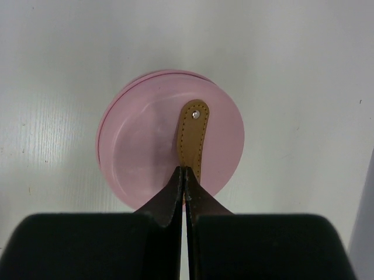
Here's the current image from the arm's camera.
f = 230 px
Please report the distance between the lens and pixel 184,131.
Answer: 5.9 inches from the camera.
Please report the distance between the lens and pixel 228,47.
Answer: 13.3 inches from the camera.
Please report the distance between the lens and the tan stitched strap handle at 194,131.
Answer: 6.0 inches from the camera.
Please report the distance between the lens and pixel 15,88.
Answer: 11.0 inches from the camera.
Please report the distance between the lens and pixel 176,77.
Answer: 5.8 inches from the camera.
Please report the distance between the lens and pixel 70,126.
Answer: 11.9 inches from the camera.
